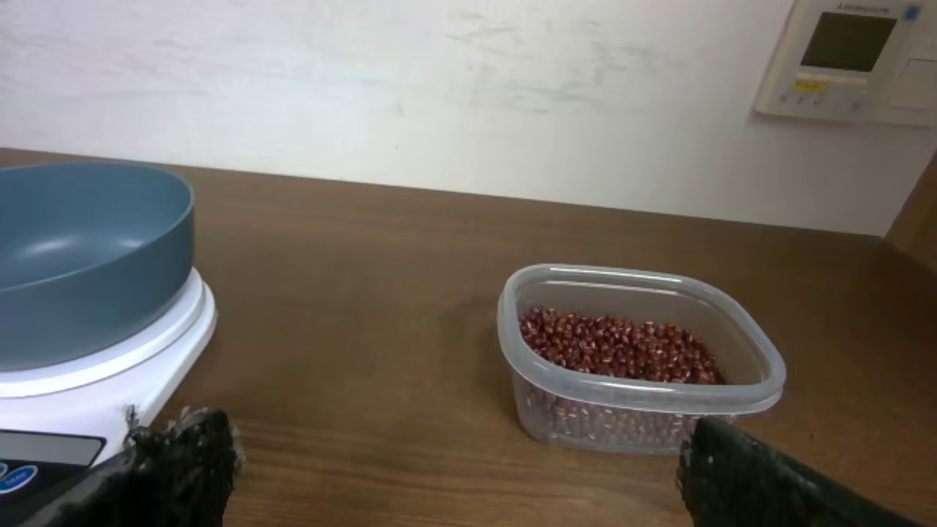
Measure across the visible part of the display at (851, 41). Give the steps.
Physical size ≈ 8.0 cm
Endpoints: (811, 38), (884, 45)
Size in the image = √((884 - 811)² + (45 - 38)²) = 73 px
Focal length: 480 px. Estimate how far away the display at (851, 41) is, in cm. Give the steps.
Distance = focal length × physical size / size in the image = 480 × 8.0 / 73 = 52.6 cm
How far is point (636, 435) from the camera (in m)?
0.276
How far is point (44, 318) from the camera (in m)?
0.231
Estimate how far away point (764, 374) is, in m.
0.265
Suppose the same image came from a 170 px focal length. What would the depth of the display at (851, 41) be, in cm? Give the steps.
Distance = focal length × physical size / size in the image = 170 × 8.0 / 73 = 18.6 cm
